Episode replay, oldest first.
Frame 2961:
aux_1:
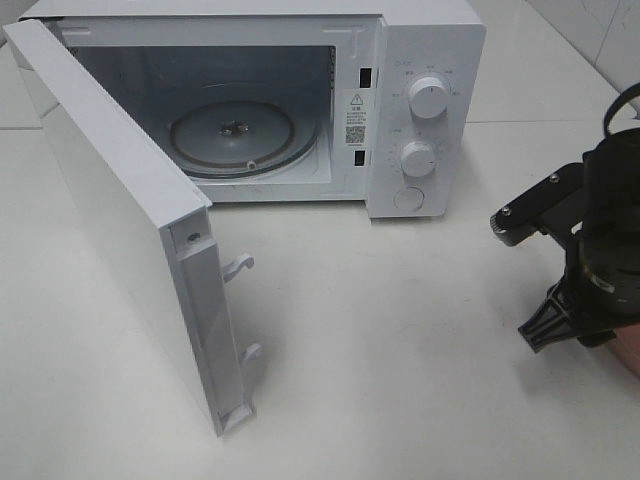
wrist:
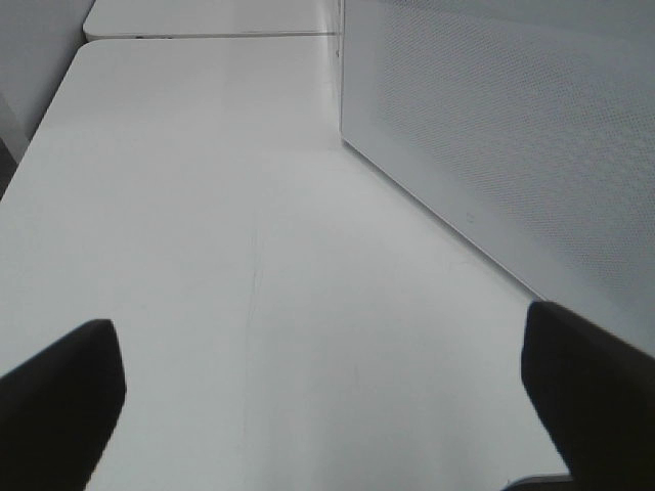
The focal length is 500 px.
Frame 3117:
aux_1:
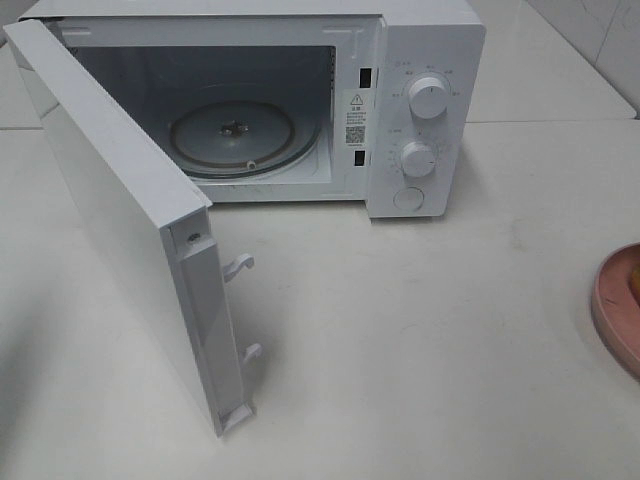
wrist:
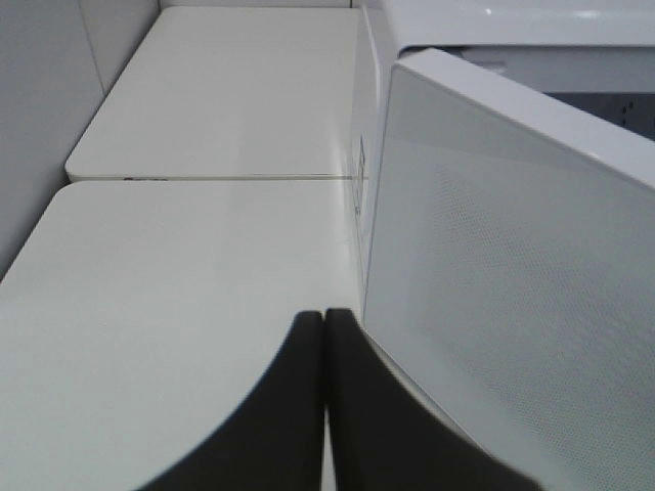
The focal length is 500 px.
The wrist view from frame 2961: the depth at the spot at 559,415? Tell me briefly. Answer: About 0.107 m from the camera.
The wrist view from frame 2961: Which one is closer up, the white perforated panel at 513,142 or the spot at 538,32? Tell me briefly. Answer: The spot at 538,32.
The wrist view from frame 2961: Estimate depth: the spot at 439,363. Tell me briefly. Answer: Roughly 0.387 m.
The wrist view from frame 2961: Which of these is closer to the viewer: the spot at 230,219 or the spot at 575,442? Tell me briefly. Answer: The spot at 575,442 is closer.
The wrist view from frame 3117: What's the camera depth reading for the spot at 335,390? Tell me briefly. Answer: I'd estimate 0.088 m.
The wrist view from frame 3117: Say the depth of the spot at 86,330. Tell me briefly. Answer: It's 0.464 m away.
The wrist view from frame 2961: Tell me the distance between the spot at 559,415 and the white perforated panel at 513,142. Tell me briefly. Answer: Approximately 0.286 m.
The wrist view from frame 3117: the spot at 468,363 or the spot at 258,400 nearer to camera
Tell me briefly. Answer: I'd say the spot at 258,400.
